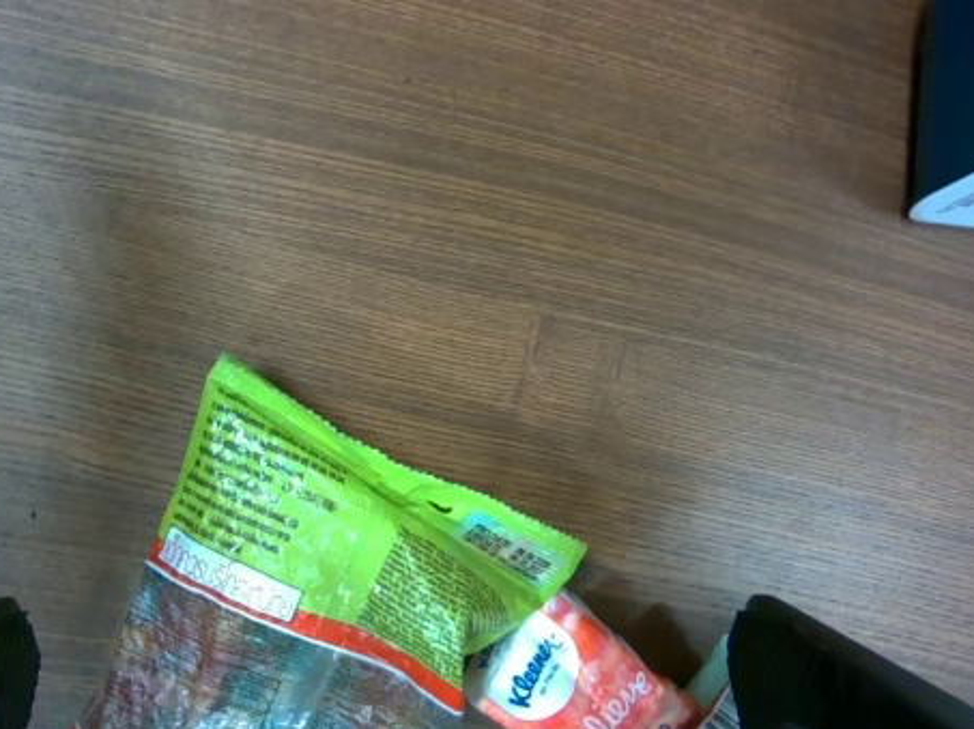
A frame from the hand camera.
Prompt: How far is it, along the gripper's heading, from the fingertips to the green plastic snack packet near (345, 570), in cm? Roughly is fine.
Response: I'd say 10 cm.

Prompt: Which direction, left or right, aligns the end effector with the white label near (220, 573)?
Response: Left, judging by the image.

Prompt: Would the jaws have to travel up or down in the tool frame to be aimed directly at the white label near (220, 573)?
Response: To aim directly at the white label near (220, 573), the end effector must shift, in its own frame, down.

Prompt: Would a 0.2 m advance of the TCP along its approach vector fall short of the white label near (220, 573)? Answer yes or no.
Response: No

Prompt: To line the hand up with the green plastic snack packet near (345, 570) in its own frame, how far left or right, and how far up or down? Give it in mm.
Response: Move 13 mm to the left and 77 mm down.

